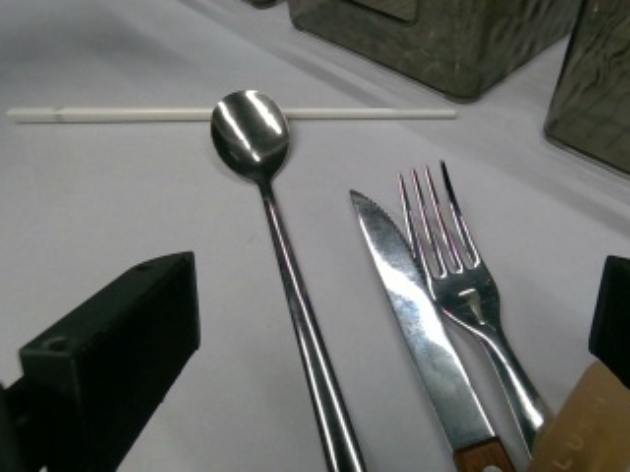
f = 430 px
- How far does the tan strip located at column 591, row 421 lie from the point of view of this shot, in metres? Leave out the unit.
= 0.093
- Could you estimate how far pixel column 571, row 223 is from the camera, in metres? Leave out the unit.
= 0.157
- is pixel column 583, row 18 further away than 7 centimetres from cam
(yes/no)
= Yes
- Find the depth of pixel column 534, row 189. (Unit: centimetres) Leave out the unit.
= 17.1
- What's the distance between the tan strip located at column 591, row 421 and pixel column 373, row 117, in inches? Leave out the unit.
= 6.5
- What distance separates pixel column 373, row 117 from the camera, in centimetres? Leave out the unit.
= 21.6
